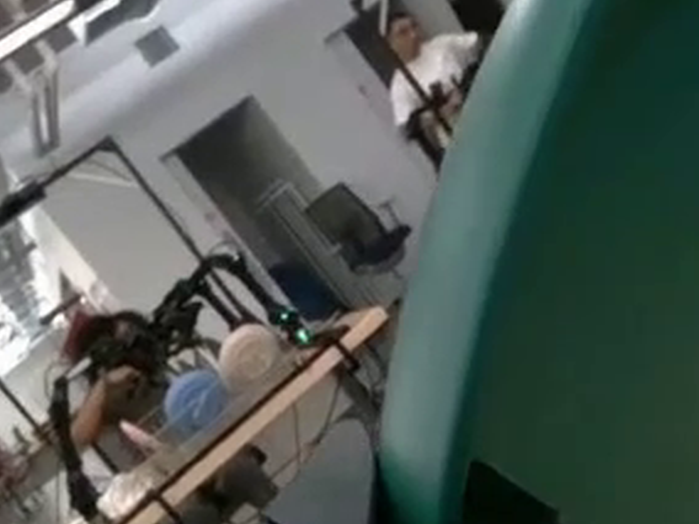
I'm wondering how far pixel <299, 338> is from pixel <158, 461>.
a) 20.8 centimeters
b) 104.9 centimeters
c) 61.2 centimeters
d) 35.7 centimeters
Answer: c)
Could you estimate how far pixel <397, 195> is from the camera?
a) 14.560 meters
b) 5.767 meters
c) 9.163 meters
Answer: b)
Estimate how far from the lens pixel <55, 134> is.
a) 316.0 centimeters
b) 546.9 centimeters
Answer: b)
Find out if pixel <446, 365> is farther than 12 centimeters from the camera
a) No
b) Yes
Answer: a)
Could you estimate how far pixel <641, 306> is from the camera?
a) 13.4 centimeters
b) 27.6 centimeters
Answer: a)
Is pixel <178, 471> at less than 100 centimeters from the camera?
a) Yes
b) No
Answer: b)
